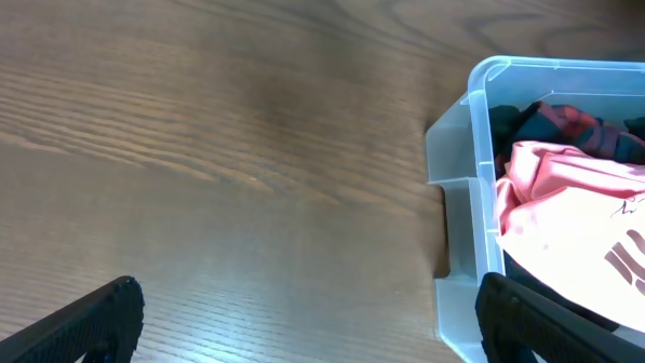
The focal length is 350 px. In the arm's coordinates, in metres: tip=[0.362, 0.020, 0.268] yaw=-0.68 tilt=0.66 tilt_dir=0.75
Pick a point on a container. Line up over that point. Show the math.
Container: pixel (600, 86)
Where the gripper would land: (270, 254)
Gap right in the picture ≈ 0.282 m
Gap up in the picture ≈ 0.149 m
Picture right, in the arm's axes = (cos(yaw), sin(yaw)) = (cos(-0.68), sin(-0.68)) = (0.778, -0.629)
Picture up, in the arm's axes = (-sin(yaw), cos(yaw)) = (0.629, 0.778)
Move = gap right × picture right + gap up × picture up = 0.282 × (0.778, -0.629) + 0.149 × (0.629, 0.778) = (0.313, -0.061) m
Target = tip + move = (0.362, 0.020) + (0.313, -0.061) = (0.675, -0.041) m
Distance to move = √(0.313² + (-0.061)²) = 0.319 m
Lined up before the move (within 0.02 m)? 0.319 ≥ 0.02, so no
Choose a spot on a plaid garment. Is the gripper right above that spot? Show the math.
Plaid garment: pixel (556, 124)
Where the gripper would land: (270, 254)
Gap right in the picture ≈ 0.248 m
Gap up in the picture ≈ 0.118 m
Picture right, in the arm's axes = (cos(yaw), sin(yaw)) = (cos(-0.68), sin(-0.68)) = (0.778, -0.629)
Picture up, in the arm's axes = (-sin(yaw), cos(yaw)) = (0.629, 0.778)
Move = gap right × picture right + gap up × picture up = 0.248 × (0.778, -0.629) + 0.118 × (0.629, 0.778) = (0.267, -0.064) m
Target = tip + move = (0.362, 0.020) + (0.267, -0.064) = (0.629, -0.044) m
Distance to move = √(0.267² + (-0.064)²) = 0.275 m
Lined up (within 0.02 m)? 0.275 ≥ 0.02, so no
